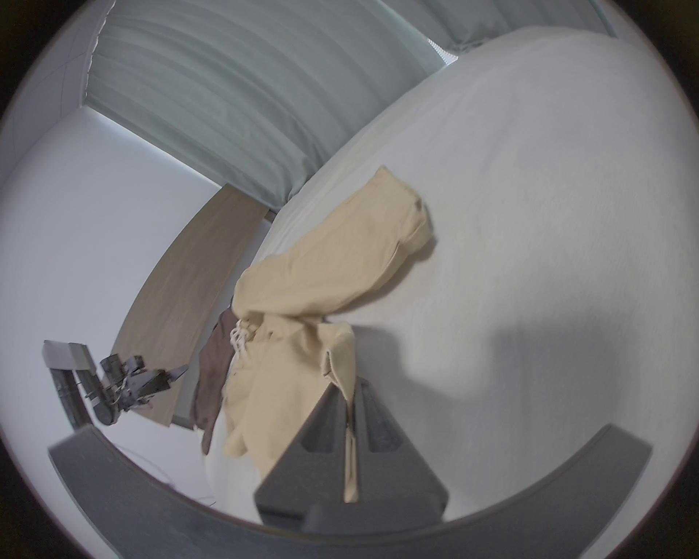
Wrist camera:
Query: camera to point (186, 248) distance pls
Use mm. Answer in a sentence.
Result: Point (186, 248) sits 873 millimeters from the camera.
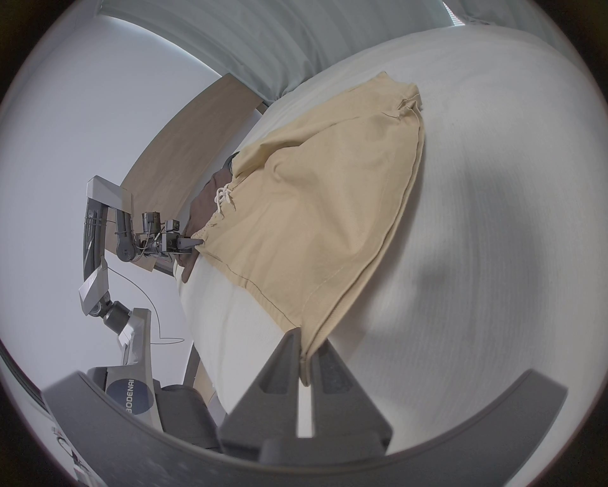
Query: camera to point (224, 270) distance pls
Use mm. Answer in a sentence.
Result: Point (224, 270) sits 250 millimeters from the camera.
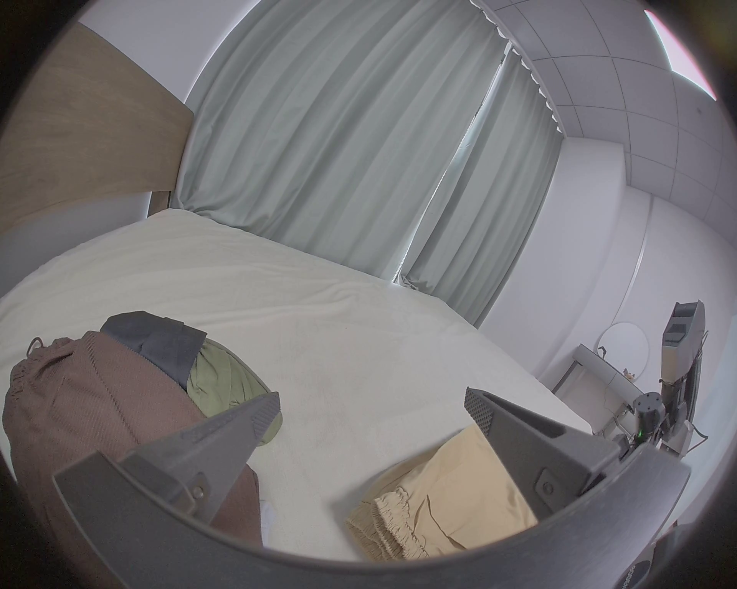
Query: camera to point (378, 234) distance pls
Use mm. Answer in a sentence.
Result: Point (378, 234) sits 1230 millimeters from the camera.
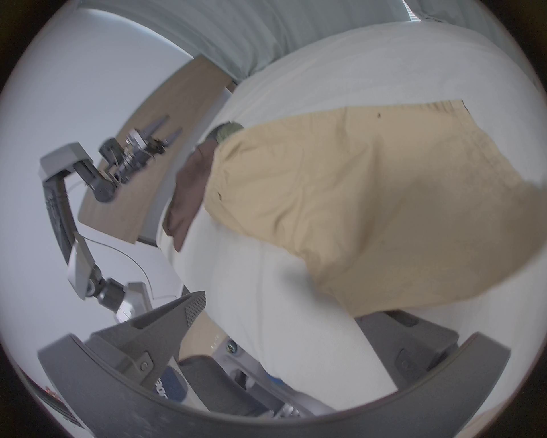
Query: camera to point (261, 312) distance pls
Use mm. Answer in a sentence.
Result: Point (261, 312) sits 184 millimeters from the camera.
